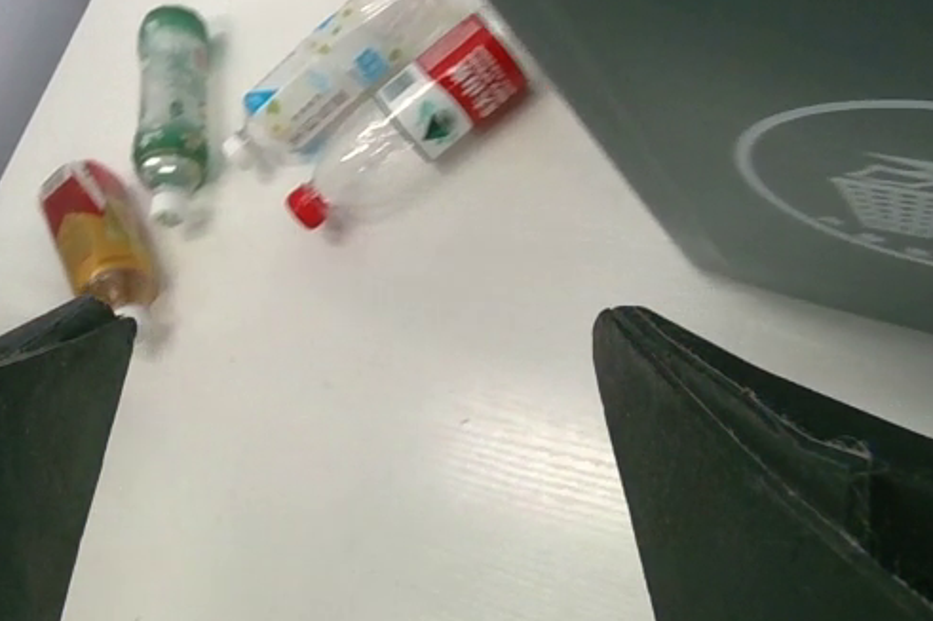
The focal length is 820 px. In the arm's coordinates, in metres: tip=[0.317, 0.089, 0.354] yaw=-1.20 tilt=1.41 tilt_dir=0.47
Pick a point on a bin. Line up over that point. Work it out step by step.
Bin: pixel (856, 48)
Going straight down, the gripper lands at: (703, 539)
Offset right in the image ≈ 0.098 m
Offset up in the image ≈ 0.077 m
Image right, in the arm's axes = (cos(yaw), sin(yaw)) = (cos(-1.20), sin(-1.20)) = (0.362, -0.932)
Image up, in the arm's axes = (-sin(yaw), cos(yaw)) = (0.932, 0.362)
Move = offset right · image right + offset up · image up = 0.098 · (0.362, -0.932) + 0.077 · (0.932, 0.362) = (0.107, -0.063) m
Target = tip + move = (0.317, 0.089) + (0.107, -0.063) = (0.424, 0.026) m
Distance to move = √(0.107² + (-0.063)²) = 0.124 m
Lined up already (within 0.02 m)? 0.124 ≥ 0.02, so no
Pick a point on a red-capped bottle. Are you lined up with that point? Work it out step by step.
Red-capped bottle: pixel (447, 95)
Going straight down, the gripper lands at: (703, 539)
Offset right in the image ≈ -0.106 m
Offset up in the image ≈ 0.284 m
Image right, in the arm's axes = (cos(yaw), sin(yaw)) = (cos(-1.20), sin(-1.20)) = (0.362, -0.932)
Image up, in the arm's axes = (-sin(yaw), cos(yaw)) = (0.932, 0.362)
Move = offset right · image right + offset up · image up = -0.106 · (0.362, -0.932) + 0.284 · (0.932, 0.362) = (0.226, 0.202) m
Target = tip + move = (0.317, 0.089) + (0.226, 0.202) = (0.543, 0.291) m
Distance to move = √(0.226² + 0.202²) = 0.303 m
Lined up (within 0.02 m)? 0.303 ≥ 0.02, so no
